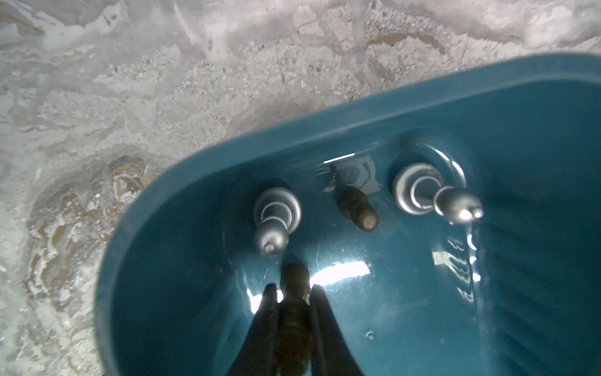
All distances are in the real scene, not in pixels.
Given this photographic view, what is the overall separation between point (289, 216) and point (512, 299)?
0.393 feet

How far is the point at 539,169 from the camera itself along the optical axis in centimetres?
7.9

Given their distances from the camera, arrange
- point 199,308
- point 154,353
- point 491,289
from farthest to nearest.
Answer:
1. point 491,289
2. point 199,308
3. point 154,353

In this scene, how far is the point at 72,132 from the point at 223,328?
123 millimetres

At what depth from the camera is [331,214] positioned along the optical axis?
113 mm

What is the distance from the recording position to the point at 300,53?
10.5 cm

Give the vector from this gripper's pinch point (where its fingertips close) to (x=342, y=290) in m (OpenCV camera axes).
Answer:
(0.026, 0.010, 0.025)

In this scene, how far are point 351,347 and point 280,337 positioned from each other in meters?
0.077

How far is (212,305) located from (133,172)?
3.06 inches

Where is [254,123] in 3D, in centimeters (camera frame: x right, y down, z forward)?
(-2.2, -2.6, 11.0)

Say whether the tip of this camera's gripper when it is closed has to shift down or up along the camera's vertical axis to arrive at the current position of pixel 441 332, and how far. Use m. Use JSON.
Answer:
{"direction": "down", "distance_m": 0.035}

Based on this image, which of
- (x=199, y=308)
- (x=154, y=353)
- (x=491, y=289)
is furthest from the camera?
(x=491, y=289)

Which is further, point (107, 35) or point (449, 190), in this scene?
point (107, 35)

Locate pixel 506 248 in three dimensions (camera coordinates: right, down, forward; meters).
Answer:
(0.103, 0.032, 0.102)

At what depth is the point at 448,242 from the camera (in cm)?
11.5

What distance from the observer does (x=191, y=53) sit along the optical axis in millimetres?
105

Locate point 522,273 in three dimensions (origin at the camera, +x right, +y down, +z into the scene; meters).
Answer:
(0.106, 0.042, 0.098)

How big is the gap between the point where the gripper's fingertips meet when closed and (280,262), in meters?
0.024

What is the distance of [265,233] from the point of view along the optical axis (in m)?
0.077

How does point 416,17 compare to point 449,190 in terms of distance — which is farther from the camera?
point 416,17

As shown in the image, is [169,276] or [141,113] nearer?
[169,276]

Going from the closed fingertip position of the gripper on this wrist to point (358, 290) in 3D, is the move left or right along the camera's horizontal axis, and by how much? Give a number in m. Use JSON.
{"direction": "right", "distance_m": 0.036}

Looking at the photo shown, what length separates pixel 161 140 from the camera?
111 mm

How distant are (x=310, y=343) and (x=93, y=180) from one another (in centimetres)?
13.3

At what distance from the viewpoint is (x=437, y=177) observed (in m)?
0.101

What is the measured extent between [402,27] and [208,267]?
144mm

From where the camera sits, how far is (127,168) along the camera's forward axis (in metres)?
0.113
